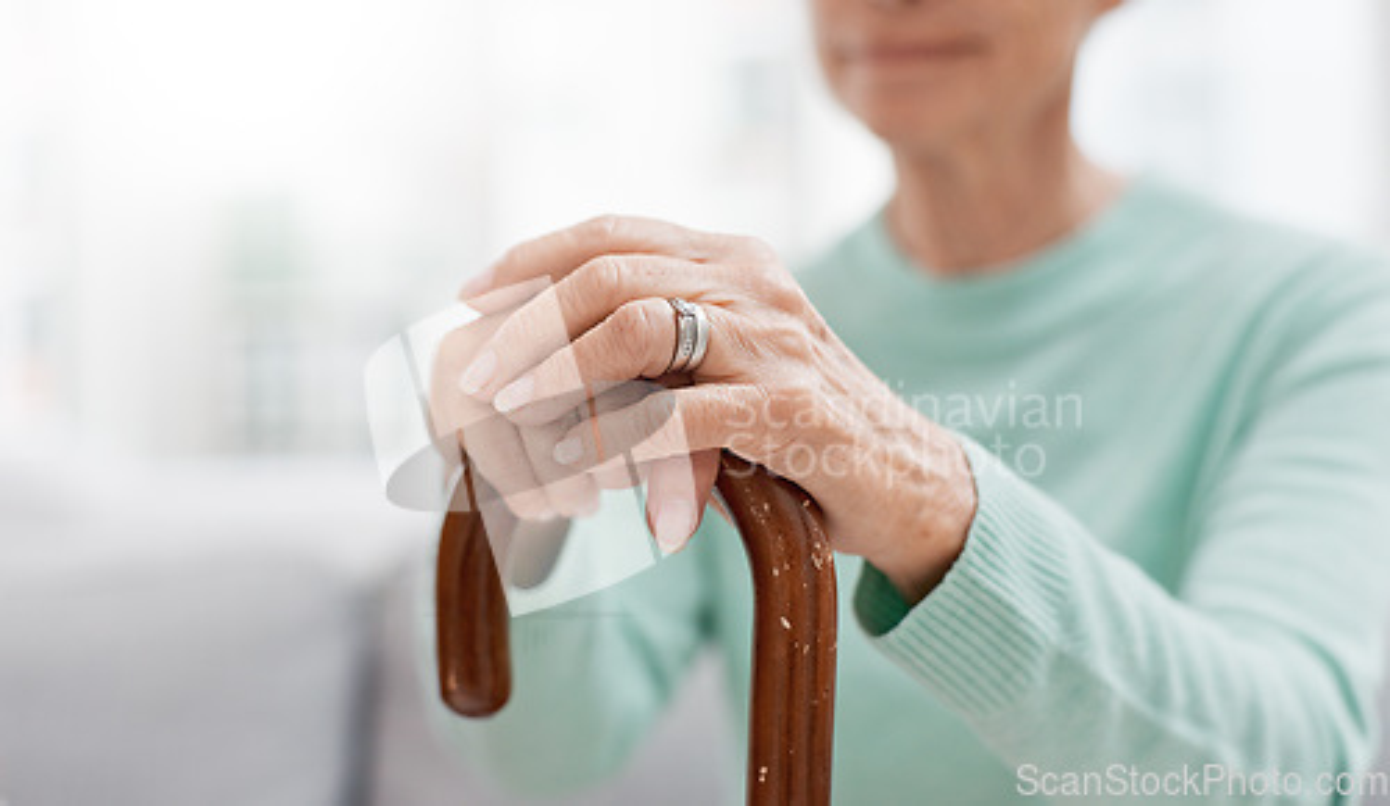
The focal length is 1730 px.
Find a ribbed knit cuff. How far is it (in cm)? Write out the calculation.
Location: (982, 598)
Endpoints: (935, 690), (1038, 493)
Apparent span = √((1038 − 935)² + (690 − 493)²) = 222 px
Physical span ≈ 6.8 cm
Depth = focal length × physical span / apparent span = 1730 × 6.8 / 222 = 53.0 cm
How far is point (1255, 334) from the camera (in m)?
0.706
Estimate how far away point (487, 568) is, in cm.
48.3
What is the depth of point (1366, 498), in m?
0.636
